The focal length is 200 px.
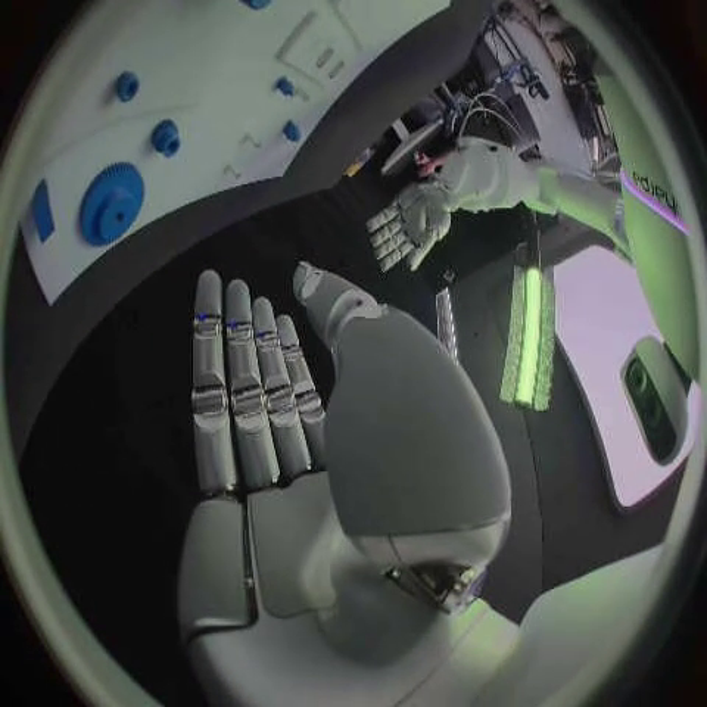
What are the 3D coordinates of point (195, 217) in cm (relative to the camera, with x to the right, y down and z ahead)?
(-21.8, -15.6, 20.9)

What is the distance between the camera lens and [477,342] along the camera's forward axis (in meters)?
1.807

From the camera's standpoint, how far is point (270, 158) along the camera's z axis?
242mm

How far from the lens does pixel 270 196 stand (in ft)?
1.206

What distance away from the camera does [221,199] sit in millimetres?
235

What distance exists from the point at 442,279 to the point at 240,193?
3.084 m

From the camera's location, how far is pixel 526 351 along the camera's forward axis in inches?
15.82

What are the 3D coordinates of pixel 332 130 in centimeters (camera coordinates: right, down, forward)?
(-3.2, -36.0, 30.4)

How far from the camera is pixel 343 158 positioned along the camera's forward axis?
504mm

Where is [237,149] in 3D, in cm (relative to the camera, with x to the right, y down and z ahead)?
(-13.4, -19.9, 17.1)

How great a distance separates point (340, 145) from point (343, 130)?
0.222 feet

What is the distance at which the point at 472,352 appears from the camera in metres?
1.799

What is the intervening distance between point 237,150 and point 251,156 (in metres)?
0.035

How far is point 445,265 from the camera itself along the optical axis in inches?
105.94

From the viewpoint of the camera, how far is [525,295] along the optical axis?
433 mm

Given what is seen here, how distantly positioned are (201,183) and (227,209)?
0.118 m

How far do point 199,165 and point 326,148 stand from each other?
325mm
